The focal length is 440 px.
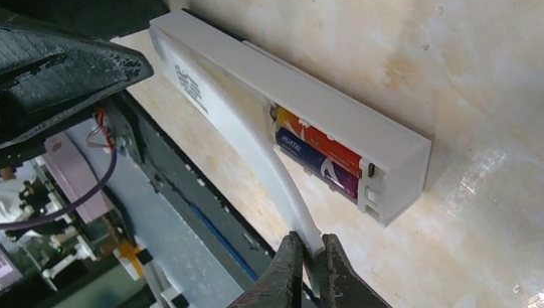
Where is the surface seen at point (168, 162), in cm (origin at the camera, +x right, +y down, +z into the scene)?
(-9.4, 0.9, 42.0)

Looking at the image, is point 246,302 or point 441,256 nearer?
point 246,302

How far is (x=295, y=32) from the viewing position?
171mm

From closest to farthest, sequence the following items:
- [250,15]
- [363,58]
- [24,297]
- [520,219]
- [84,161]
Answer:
[520,219], [363,58], [250,15], [84,161], [24,297]

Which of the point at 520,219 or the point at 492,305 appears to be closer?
the point at 520,219

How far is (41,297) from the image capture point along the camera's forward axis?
4307mm

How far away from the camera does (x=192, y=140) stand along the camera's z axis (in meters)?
0.339

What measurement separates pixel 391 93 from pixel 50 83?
6.13 inches

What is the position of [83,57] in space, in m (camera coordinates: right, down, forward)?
(-0.081, -0.042, 0.204)

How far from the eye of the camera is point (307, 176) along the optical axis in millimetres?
222

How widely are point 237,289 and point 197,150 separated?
0.179 m

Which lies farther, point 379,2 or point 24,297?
point 24,297

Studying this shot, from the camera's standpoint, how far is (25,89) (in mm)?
214

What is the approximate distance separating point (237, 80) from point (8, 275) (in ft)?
13.321

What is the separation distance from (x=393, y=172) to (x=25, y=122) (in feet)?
0.588

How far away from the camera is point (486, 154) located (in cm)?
12.5

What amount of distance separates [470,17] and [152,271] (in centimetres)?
87.9

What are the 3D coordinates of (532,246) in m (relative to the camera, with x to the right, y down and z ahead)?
(0.083, 0.029, 0.127)

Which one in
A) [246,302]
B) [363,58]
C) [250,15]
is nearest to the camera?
[246,302]

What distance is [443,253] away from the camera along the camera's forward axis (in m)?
0.165

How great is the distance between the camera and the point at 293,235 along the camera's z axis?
0.456 ft

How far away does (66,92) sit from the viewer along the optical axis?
0.710 feet

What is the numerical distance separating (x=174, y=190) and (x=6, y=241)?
3684mm
